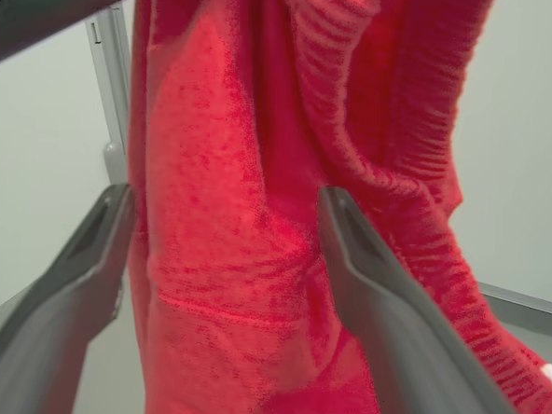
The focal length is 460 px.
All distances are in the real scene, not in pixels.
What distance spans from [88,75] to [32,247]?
11.56 inches

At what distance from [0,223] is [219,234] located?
0.649 meters

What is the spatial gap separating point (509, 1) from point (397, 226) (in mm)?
513

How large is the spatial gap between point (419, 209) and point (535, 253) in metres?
0.617

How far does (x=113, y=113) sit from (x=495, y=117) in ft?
1.908

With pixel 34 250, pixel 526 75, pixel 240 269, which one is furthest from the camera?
pixel 34 250

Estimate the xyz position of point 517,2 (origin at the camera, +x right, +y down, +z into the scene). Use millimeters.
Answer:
(269, -228, 519)

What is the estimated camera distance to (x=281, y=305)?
4.48 inches

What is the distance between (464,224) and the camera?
0.677 metres

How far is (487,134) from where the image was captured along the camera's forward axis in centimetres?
60.6

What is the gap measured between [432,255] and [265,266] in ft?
0.155

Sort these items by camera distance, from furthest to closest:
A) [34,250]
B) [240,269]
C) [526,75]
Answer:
[34,250], [526,75], [240,269]

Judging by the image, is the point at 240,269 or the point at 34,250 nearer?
the point at 240,269

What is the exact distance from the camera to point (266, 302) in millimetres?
113

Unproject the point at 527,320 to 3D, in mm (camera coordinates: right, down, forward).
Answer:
(354, 159, 711)

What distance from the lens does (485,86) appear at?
0.578m

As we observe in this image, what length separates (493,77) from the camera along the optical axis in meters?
0.569

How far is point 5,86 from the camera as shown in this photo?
0.573m

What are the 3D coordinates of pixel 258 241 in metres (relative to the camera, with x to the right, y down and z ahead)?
(-0.004, 0.008, 0.110)

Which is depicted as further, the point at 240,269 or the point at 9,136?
the point at 9,136

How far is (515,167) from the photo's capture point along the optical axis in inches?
24.10

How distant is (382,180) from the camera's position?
120 millimetres
